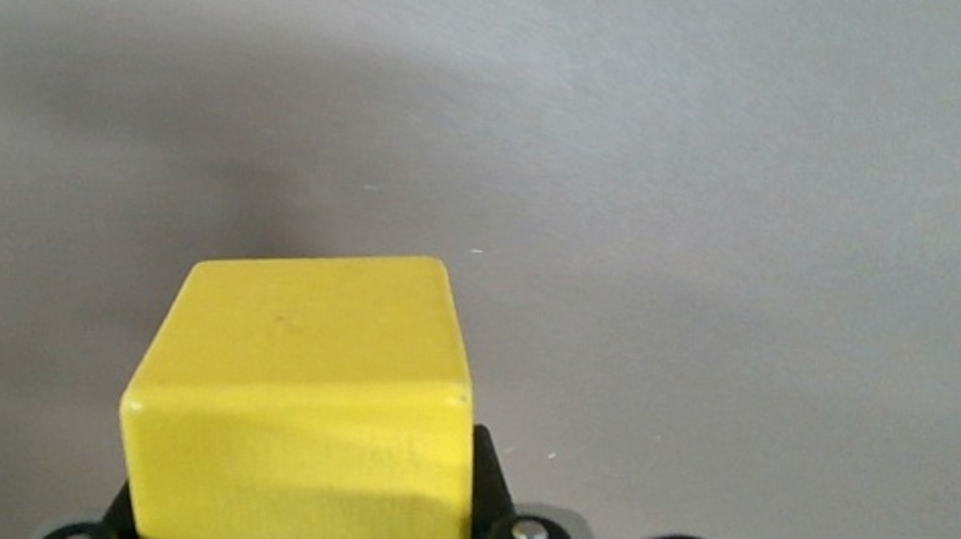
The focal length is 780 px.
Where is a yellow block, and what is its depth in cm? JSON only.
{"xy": [299, 396], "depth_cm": 11.6}
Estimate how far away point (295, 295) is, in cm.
14.8
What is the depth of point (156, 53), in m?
0.262
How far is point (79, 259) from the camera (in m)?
0.272
